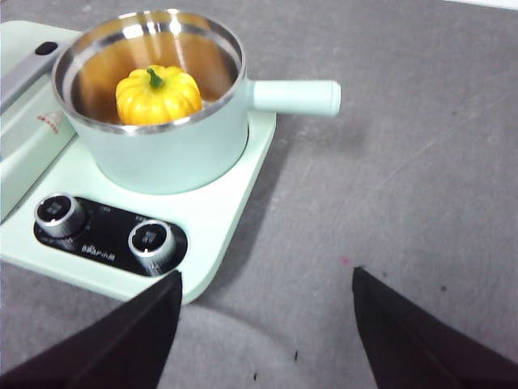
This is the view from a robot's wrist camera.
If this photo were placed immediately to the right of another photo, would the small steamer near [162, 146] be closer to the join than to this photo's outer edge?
Yes.
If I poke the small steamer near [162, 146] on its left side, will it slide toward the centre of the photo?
Yes.
